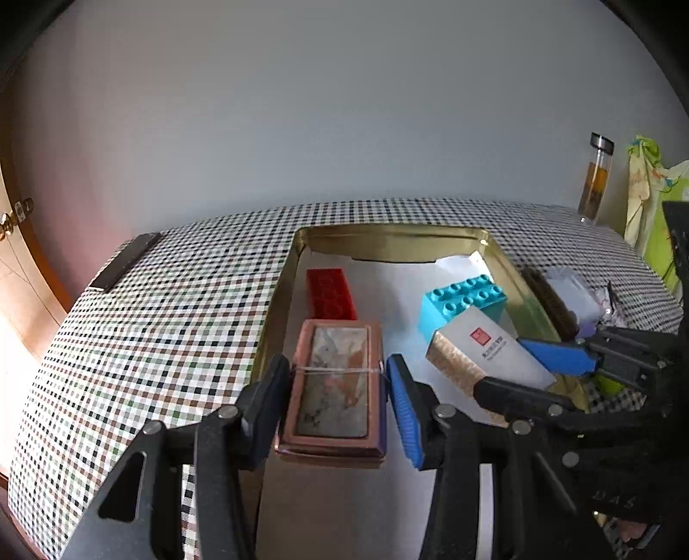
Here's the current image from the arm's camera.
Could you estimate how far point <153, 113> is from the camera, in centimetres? Approximately 29.1 centimetres.
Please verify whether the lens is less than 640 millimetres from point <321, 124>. Yes.
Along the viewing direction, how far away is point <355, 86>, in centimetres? Approximately 30.6 centimetres.
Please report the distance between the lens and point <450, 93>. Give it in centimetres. Approximately 30.5 centimetres.
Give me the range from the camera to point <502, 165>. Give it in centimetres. Approximately 38.1 centimetres.
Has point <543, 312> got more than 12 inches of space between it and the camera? No.
